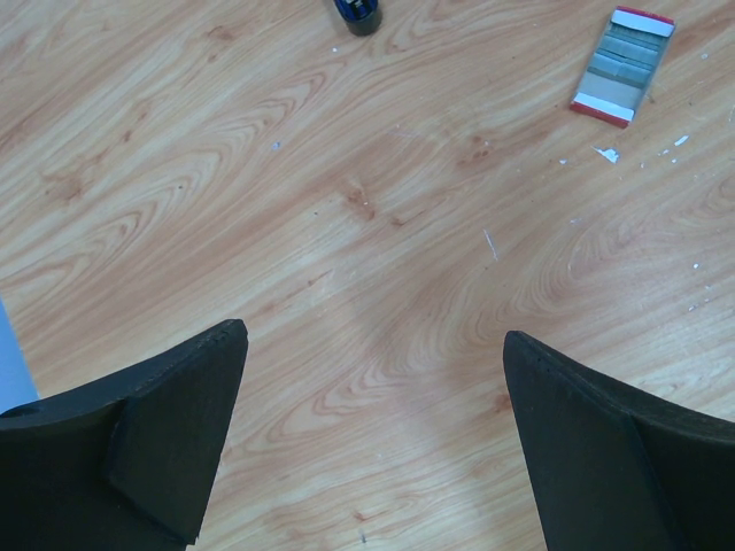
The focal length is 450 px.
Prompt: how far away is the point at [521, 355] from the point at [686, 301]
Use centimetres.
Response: Approx. 20.6 centimeters.

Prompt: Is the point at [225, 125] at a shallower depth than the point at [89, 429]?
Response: No.

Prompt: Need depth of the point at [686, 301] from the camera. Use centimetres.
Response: Approx. 27.3 centimeters.

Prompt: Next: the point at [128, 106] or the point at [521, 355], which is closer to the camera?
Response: The point at [521, 355].

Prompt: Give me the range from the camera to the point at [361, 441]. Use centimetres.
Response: Approx. 31.5 centimeters.

